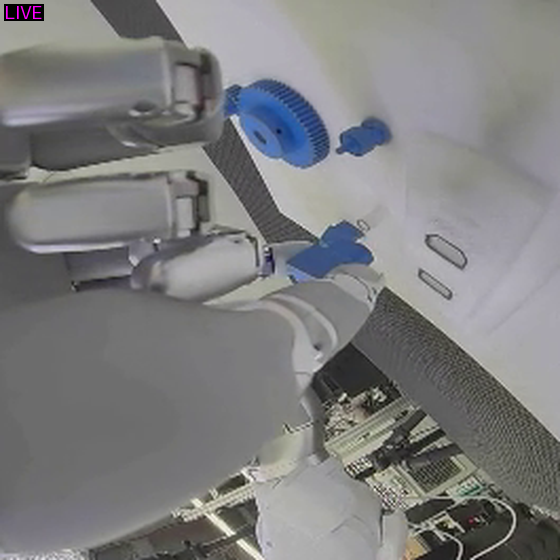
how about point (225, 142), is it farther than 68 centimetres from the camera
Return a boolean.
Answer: False
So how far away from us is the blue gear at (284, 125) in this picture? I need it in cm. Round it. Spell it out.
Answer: Seventeen centimetres.
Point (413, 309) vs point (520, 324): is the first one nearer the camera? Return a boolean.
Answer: False
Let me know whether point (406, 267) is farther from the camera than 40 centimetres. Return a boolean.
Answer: False
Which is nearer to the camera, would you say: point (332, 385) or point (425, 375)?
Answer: Point (425, 375).
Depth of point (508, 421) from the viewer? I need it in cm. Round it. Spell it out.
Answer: Twenty-four centimetres.
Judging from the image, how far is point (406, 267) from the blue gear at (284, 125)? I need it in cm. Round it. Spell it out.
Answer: Twelve centimetres.
